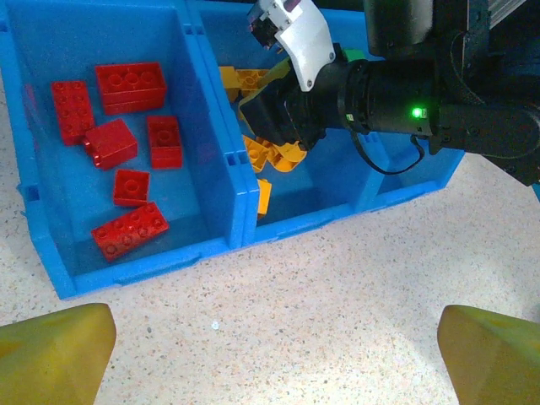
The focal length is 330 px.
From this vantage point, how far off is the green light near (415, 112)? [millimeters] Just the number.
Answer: 230
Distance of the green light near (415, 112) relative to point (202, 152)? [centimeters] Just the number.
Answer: 19.2
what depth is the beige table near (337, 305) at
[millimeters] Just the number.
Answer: 392
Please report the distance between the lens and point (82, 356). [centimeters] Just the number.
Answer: 8.0
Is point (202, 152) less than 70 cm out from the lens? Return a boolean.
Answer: True
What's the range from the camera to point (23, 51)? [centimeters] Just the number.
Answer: 28.0
